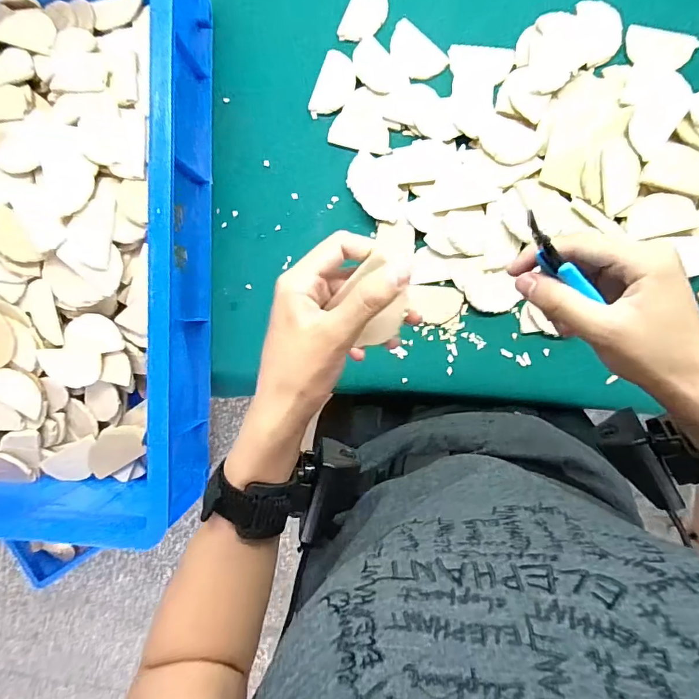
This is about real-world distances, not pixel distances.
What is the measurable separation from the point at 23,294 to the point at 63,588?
1.369m

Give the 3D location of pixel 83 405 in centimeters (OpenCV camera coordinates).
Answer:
(-30.9, 6.5, 51.6)

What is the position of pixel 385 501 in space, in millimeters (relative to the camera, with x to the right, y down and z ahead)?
(26, 107, 311)

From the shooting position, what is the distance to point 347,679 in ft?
0.528

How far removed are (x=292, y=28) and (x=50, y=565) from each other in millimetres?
1594

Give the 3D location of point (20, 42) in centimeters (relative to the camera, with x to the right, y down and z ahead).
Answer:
(-35.5, -33.2, 47.2)

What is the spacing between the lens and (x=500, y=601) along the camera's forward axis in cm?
17.6

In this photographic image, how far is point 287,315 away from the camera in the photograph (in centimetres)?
24.6

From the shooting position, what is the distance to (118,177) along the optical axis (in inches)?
17.15

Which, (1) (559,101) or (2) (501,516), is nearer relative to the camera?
(2) (501,516)

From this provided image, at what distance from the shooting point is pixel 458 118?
47.0 cm

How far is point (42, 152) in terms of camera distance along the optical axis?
43.5 centimetres

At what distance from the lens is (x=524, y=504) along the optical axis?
247 millimetres

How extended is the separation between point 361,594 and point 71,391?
0.454 m

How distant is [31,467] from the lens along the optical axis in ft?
1.699

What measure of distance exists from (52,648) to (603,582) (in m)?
1.875

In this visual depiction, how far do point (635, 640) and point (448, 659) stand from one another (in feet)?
0.225

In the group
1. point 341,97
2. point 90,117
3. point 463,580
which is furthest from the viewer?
point 341,97

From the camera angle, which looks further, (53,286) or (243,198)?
(243,198)

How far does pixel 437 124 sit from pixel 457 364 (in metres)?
0.267

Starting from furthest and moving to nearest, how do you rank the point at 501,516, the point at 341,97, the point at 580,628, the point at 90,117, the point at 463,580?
the point at 341,97 → the point at 90,117 → the point at 501,516 → the point at 463,580 → the point at 580,628

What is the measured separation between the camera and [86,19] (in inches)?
18.89

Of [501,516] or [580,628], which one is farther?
[501,516]
